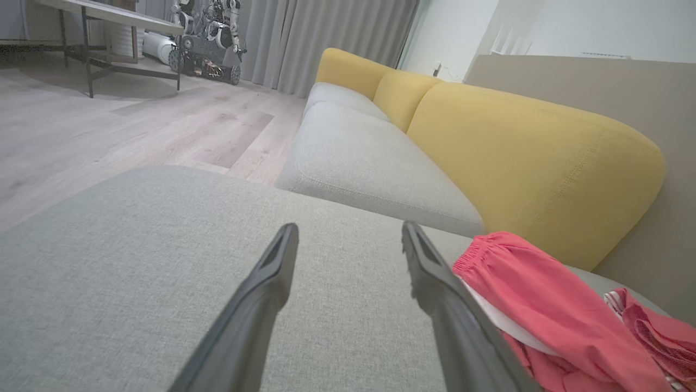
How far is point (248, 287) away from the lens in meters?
0.07

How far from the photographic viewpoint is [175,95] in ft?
6.26

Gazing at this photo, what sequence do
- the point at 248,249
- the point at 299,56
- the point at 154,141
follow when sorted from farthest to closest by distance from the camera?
the point at 299,56 > the point at 154,141 > the point at 248,249

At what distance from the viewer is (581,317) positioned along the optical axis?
0.830 ft

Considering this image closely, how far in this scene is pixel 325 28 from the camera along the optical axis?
3.11 m

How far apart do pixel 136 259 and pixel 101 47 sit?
315.7 cm

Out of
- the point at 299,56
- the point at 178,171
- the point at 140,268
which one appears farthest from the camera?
the point at 299,56

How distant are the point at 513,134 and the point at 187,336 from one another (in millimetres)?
889

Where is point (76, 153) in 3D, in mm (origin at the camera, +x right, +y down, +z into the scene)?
(-1004, -201, 936)

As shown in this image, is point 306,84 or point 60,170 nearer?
point 60,170

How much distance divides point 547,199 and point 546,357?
1.696 feet

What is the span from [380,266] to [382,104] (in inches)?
83.69

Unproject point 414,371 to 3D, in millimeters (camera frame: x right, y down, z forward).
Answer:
(55, 137, 220)

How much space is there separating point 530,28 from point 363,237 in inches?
77.56

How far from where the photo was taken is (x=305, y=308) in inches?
9.52

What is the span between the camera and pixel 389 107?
2.04 meters

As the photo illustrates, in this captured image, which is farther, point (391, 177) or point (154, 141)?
point (154, 141)

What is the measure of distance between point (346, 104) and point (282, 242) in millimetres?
1677

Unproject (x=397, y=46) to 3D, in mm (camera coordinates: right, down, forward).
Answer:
(608, -2005, 3250)

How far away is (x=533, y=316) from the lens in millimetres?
250

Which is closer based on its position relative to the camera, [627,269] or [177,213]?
[177,213]

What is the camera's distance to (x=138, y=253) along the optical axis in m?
0.24

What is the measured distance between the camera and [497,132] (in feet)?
2.75
